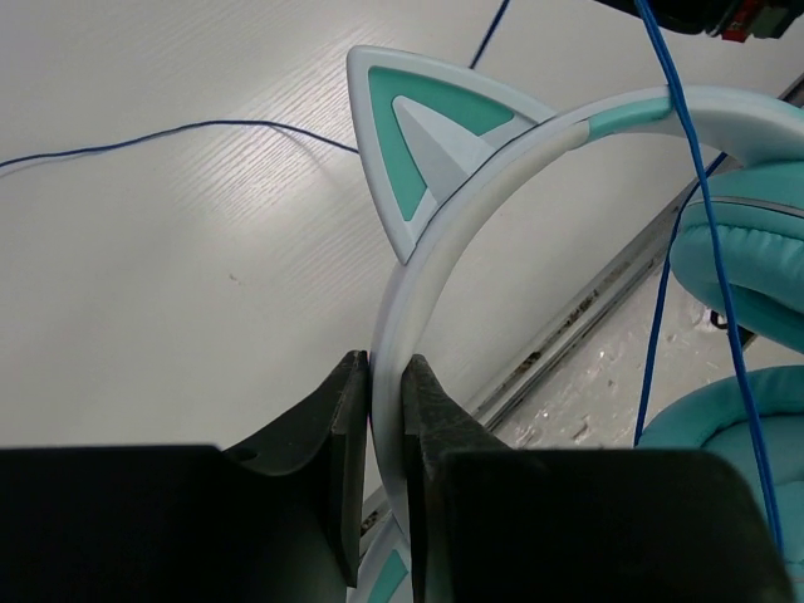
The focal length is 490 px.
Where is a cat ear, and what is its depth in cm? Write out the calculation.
Position in the image: (421, 140)
Opposite edges: (348, 57), (468, 177)
Apparent size = sqrt((468 - 348)**2 + (177 - 57)**2) = 170 px
Actual size ~ 4.0 cm
Distance = focal length * actual size / apparent size = 490 * 4.0 / 170 = 11.5 cm
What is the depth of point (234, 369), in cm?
35.2
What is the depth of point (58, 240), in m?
0.329
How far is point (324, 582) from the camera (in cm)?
7.6
